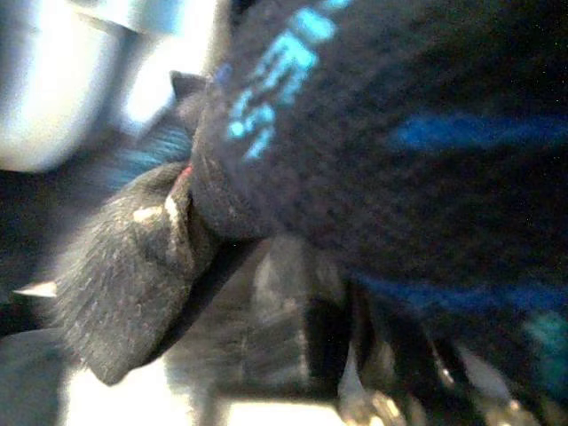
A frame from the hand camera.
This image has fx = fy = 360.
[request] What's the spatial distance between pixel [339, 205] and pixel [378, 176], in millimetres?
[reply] About 8 millimetres, straight-line.
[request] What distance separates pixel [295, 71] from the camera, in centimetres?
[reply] Looks like 6.6 centimetres.
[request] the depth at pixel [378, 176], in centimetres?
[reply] That's 5.8 centimetres.
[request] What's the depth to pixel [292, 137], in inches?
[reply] 2.5 inches from the camera.
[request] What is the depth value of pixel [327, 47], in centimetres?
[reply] 5.8 centimetres.
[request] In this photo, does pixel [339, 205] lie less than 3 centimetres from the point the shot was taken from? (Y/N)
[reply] N.
